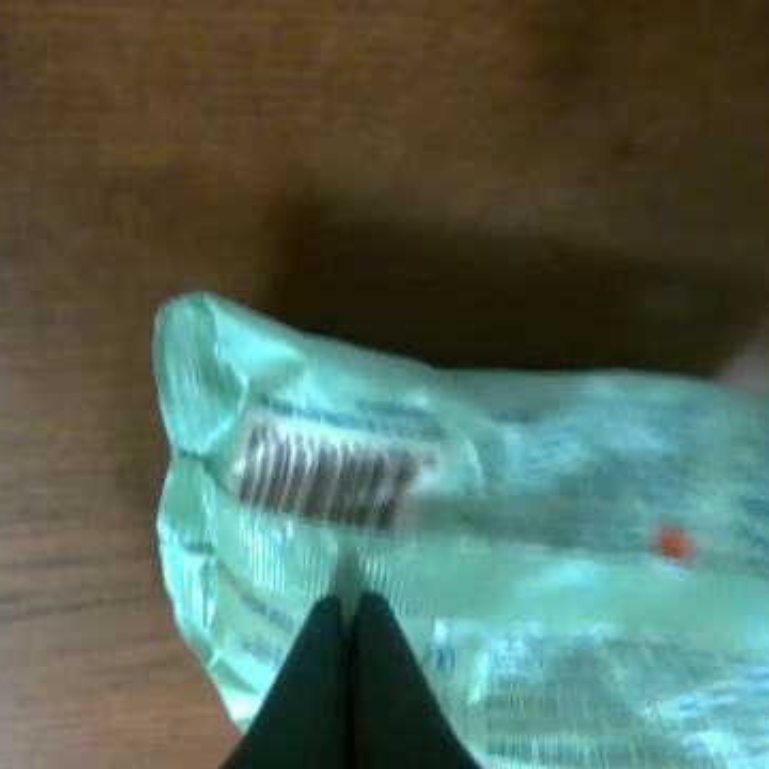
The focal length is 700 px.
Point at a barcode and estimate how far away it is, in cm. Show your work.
Position in the image: (315, 477)
Edge pixels: (239, 462), (407, 493)
Apparent span = √((407 − 239)² + (493 − 462)²) = 171 px
True span ≈ 2.4 cm
Depth = focal length × true span / apparent span = 700 × 2.4 / 171 = 9.8 cm
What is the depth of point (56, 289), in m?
0.11
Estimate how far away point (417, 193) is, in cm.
11.3
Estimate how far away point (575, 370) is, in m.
0.13
